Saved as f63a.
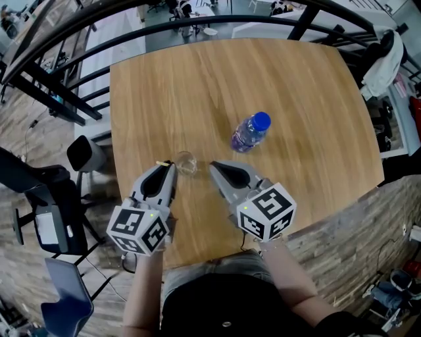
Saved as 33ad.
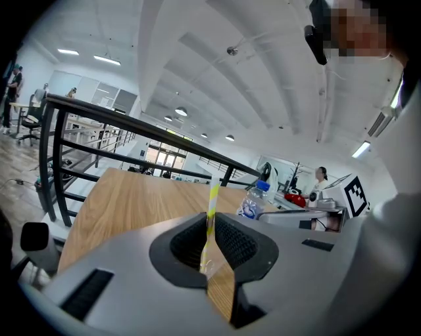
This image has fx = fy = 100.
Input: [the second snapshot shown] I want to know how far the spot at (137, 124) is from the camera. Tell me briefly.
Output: It's about 47 centimeters away.
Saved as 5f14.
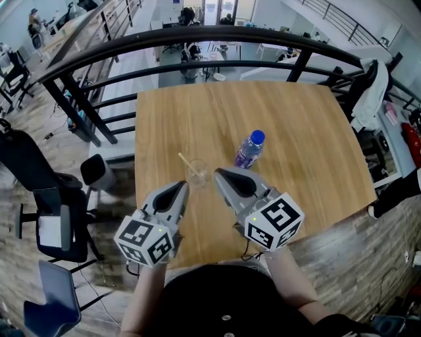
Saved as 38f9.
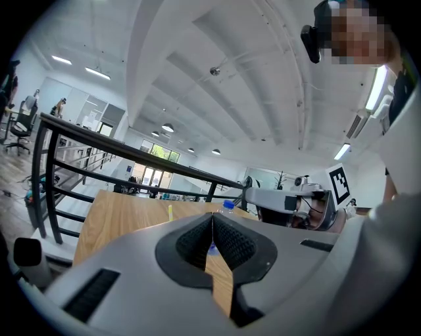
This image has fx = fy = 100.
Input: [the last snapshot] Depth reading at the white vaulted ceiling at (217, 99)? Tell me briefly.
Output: Looks like 350 centimeters.
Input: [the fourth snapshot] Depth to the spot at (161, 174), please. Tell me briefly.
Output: Close to 753 centimeters.
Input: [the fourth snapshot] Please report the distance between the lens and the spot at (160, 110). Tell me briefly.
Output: I'd estimate 495 centimeters.
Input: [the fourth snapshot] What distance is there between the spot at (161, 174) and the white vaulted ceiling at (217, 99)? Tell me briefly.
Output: I get 673 centimeters.
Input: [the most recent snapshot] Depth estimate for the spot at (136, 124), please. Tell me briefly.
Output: Looks like 579 centimeters.
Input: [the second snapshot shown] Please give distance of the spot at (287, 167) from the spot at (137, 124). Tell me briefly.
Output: Estimated: 669 centimeters.
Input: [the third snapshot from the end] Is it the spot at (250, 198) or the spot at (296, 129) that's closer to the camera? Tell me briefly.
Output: The spot at (250, 198) sits closer.
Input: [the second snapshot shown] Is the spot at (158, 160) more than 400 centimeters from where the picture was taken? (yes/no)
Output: yes
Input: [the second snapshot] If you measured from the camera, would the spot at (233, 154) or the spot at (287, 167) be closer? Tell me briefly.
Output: The spot at (287, 167) is nearer.
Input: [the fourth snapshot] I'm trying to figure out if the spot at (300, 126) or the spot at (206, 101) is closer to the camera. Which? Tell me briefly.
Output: The spot at (300, 126) is nearer.
